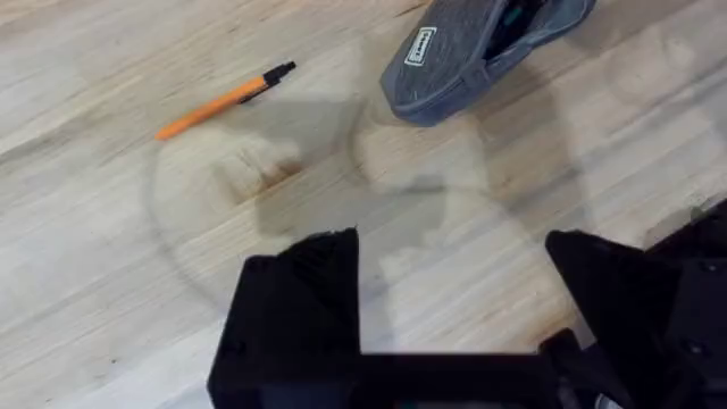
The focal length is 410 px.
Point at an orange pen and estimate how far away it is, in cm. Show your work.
Location: (223, 101)
Endpoints: (157, 138), (294, 66)
Apparent size = √((294 − 157)² + (138 − 66)²) = 155 px
Actual size ≈ 14.6 cm
Depth = focal length × actual size / apparent size = 410 × 14.6 / 155 = 38.6 cm
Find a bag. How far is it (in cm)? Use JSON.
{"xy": [456, 63], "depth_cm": 35.2}
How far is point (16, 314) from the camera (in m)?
0.38
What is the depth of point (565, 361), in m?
0.48
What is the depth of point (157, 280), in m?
0.40
